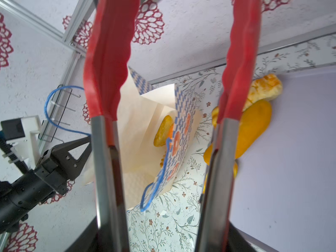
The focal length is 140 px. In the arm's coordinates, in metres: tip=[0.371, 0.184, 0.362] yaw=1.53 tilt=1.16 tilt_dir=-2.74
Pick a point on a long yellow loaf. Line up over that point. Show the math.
Long yellow loaf: pixel (250, 128)
Spot straight below the gripper: (268, 204)
Offset right in the image ≈ 0.021 m, after correcting for the viewing angle (in raw pixels, the point is left of the landing spot)
Offset up in the image ≈ 0.146 m
Image right, in the arm's axes = (cos(yaw), sin(yaw)) = (cos(1.53), sin(1.53)) = (0.041, 0.999)
Image up, in the arm's axes = (-sin(yaw), cos(yaw)) = (-0.999, 0.041)
Move = offset right × image right + offset up × image up = 0.021 × (0.041, 0.999) + 0.146 × (-0.999, 0.041) = (-0.145, 0.027) m
Goal = tip + move = (0.371, 0.184) + (-0.145, 0.027) = (0.226, 0.211) m
Length of the move = √((-0.145)² + 0.027²) = 0.147 m
Lined up to begin with (within 0.02 m)? 0.147 ≥ 0.02, so no
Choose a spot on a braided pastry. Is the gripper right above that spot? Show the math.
Braided pastry: pixel (266, 87)
Spot straight below the gripper: (268, 204)
Offset right in the image ≈ 0.080 m
Offset up in the image ≈ 0.234 m
Image right, in the arm's axes = (cos(yaw), sin(yaw)) = (cos(1.53), sin(1.53)) = (0.041, 0.999)
Image up, in the arm's axes = (-sin(yaw), cos(yaw)) = (-0.999, 0.041)
Move = offset right × image right + offset up × image up = 0.080 × (0.041, 0.999) + 0.234 × (-0.999, 0.041) = (-0.230, 0.090) m
Goal = tip + move = (0.371, 0.184) + (-0.230, 0.090) = (0.141, 0.274) m
Length of the move = √((-0.230)² + 0.090²) = 0.247 m
Lined up (within 0.02 m)? 0.247 ≥ 0.02, so no
